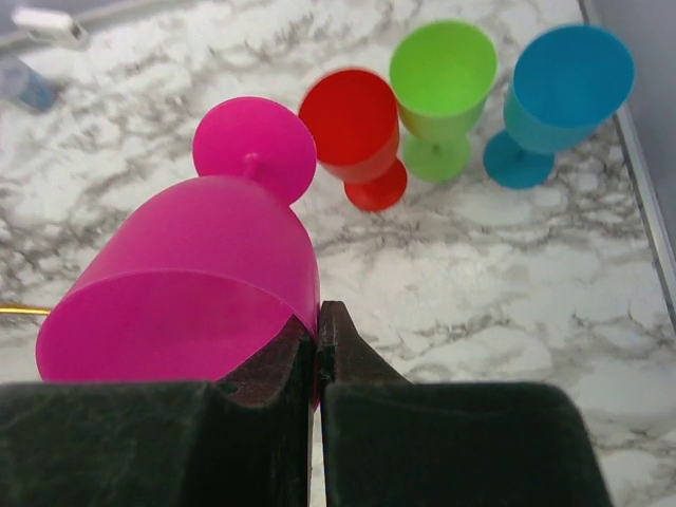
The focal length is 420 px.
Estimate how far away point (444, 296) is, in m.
0.455
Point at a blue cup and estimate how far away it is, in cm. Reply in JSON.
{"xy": [574, 74], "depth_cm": 32.7}
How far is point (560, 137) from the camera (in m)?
0.317
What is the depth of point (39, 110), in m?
0.592
